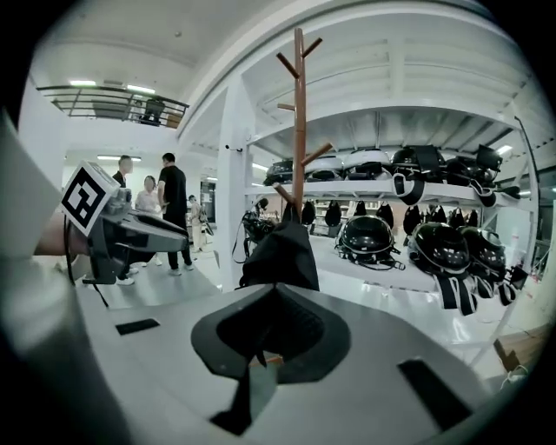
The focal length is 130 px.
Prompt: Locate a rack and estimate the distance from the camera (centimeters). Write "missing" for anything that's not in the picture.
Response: column 299, row 112, 31.0 cm

